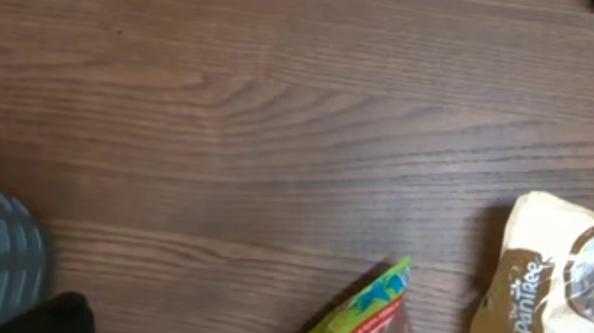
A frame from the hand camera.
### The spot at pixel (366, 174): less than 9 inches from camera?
Nope.

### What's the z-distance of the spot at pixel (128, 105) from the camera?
18.2 inches.

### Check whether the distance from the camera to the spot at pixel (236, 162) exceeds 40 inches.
Nope.

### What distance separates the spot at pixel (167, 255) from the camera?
17.5 inches.

